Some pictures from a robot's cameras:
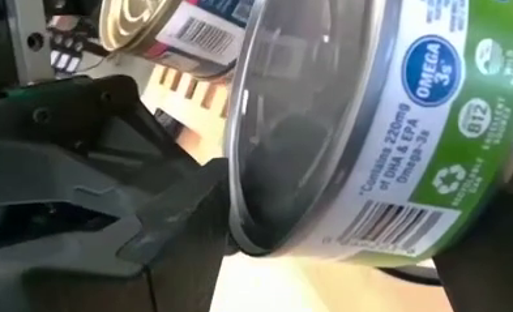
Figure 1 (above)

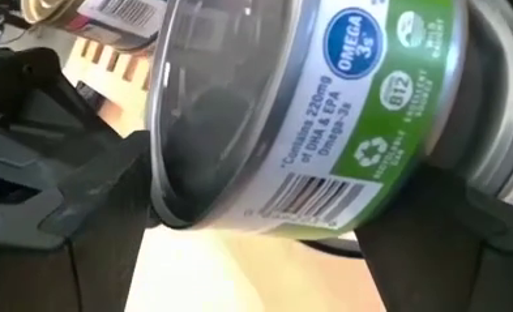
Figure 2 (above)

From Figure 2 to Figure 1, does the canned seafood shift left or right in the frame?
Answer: right
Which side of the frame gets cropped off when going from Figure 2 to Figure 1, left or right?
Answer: right
